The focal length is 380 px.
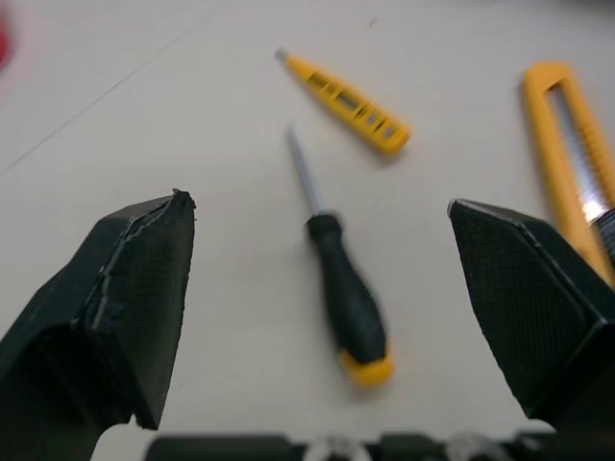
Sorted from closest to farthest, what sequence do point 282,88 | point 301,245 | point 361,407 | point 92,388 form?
point 92,388 → point 361,407 → point 301,245 → point 282,88

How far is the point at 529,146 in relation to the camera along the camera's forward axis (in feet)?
0.63

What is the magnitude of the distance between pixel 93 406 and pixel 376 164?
179mm

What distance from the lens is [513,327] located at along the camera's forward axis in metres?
0.07

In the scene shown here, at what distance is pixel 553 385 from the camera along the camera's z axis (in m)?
0.06

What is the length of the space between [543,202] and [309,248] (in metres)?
0.12

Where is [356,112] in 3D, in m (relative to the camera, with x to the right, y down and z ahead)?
(0.030, -0.068, 0.225)

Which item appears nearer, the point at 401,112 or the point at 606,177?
the point at 606,177

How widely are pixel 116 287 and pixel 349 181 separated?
165mm

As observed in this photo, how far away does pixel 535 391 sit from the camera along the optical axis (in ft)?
0.22

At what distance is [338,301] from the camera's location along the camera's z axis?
0.17m

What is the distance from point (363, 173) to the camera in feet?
0.69

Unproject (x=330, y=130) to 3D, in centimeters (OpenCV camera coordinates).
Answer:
(1.4, -6.0, 23.2)

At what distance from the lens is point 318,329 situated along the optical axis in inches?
6.91

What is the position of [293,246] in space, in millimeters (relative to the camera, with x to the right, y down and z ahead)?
(-7, 10, 198)

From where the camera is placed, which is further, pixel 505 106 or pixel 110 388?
pixel 505 106

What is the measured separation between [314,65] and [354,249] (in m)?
0.15

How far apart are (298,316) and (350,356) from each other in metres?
0.04

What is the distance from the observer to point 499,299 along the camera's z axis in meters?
0.08

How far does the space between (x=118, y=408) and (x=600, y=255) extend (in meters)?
0.18

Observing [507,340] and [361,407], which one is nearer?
[507,340]

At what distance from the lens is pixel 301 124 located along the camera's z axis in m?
0.24

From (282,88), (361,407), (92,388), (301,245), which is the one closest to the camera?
(92,388)
